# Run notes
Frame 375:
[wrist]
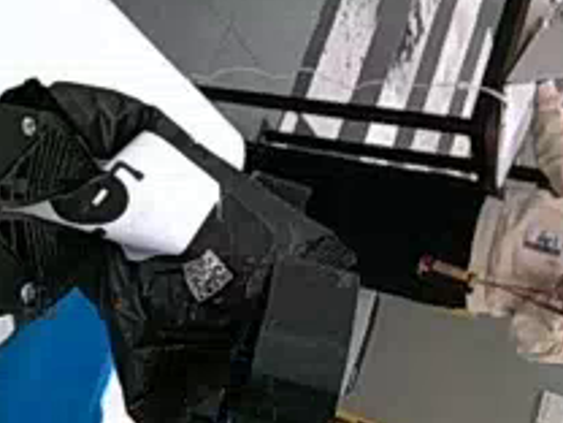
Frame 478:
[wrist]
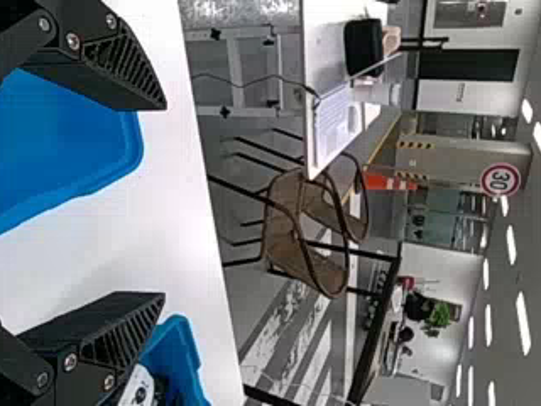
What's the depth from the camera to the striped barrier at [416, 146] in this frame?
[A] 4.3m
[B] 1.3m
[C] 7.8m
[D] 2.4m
[C]
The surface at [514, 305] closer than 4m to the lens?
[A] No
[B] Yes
[A]
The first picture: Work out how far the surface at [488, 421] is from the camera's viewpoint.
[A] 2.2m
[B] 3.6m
[A]
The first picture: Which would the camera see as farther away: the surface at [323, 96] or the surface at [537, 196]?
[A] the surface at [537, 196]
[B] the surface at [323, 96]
[B]
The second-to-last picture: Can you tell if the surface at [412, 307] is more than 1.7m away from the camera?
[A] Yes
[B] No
[A]
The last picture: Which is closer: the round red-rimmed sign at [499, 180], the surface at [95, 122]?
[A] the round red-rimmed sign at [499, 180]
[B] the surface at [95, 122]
[B]
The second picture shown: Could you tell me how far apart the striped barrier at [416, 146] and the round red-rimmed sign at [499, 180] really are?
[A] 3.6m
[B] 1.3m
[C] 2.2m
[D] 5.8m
[A]
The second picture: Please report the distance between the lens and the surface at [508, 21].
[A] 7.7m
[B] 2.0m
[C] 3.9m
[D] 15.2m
[A]
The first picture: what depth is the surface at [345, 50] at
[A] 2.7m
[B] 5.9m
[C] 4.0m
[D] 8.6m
[A]
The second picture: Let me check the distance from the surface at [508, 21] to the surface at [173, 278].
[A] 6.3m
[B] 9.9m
[B]
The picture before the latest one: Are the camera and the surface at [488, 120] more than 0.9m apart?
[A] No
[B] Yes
[B]
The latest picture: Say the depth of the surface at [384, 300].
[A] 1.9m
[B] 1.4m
[A]
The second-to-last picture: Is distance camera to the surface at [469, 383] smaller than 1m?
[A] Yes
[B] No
[B]
